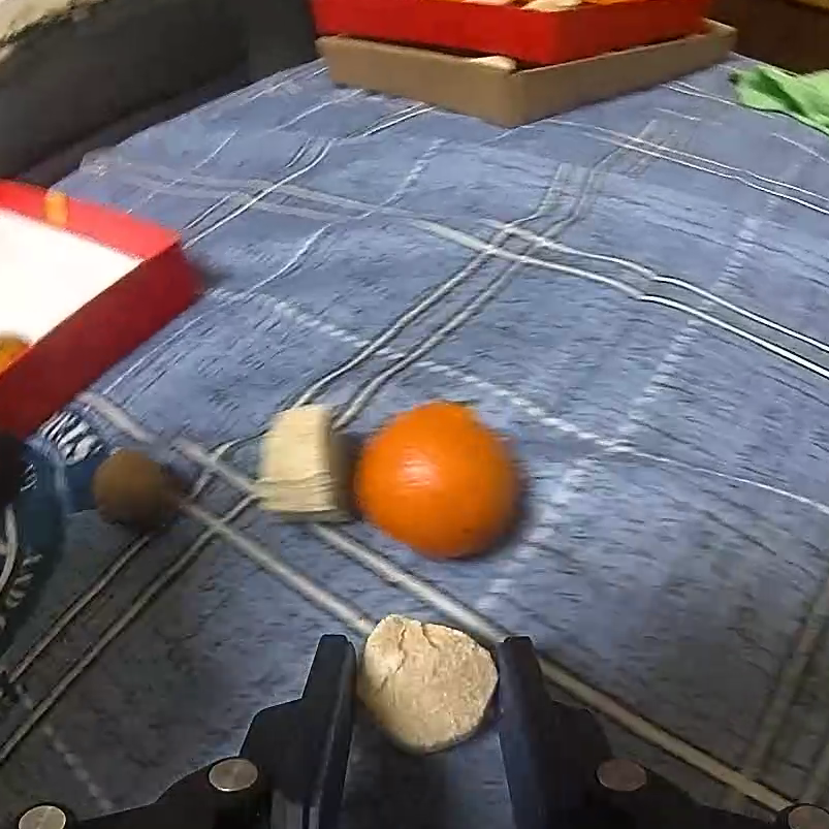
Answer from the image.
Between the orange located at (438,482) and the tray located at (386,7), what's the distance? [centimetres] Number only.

41.6

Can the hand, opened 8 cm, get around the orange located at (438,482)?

yes

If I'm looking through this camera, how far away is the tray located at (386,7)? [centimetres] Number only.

35.2

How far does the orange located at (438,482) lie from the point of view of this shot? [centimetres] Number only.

13.1

